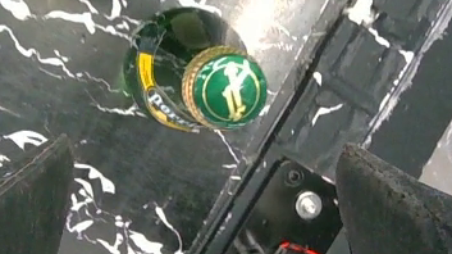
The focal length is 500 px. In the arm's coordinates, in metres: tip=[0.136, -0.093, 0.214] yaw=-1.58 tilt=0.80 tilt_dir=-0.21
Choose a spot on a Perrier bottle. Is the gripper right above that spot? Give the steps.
Perrier bottle: at (190, 73)
Where the gripper would land: (171, 118)
Offset right in the picture: about 0.000 m
Offset up in the picture: about 0.022 m
Picture right, in the arm's axes = (cos(yaw), sin(yaw)) = (cos(-1.58), sin(-1.58)) = (-0.009, -1.000)
Picture up, in the arm's axes = (-sin(yaw), cos(yaw)) = (1.000, -0.009)
Move = offset right * picture right + offset up * picture up = 0.000 * (-0.009, -1.000) + 0.022 * (1.000, -0.009) = (0.022, 0.000) m
Target = tip + move = (0.136, -0.093) + (0.022, 0.000) = (0.158, -0.093) m
Distance to move = sqrt(0.022^2 + 0.000^2) = 0.022 m
Lined up (within 0.02 m)? 0.022 >= 0.02, so no
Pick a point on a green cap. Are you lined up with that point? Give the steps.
Green cap: at (224, 82)
Where the gripper would land: (171, 118)
Offset right in the picture: about 0.010 m
Offset up in the picture: about 0.019 m
Picture right, in the arm's axes = (cos(yaw), sin(yaw)) = (cos(-1.58), sin(-1.58)) = (-0.009, -1.000)
Picture up, in the arm's axes = (-sin(yaw), cos(yaw)) = (1.000, -0.009)
Move = offset right * picture right + offset up * picture up = 0.010 * (-0.009, -1.000) + 0.019 * (1.000, -0.009) = (0.019, -0.010) m
Target = tip + move = (0.136, -0.093) + (0.019, -0.010) = (0.155, -0.103) m
Distance to move = sqrt(0.019^2 + (-0.010)^2) = 0.021 m
Lined up (within 0.02 m)? 0.021 >= 0.02, so no
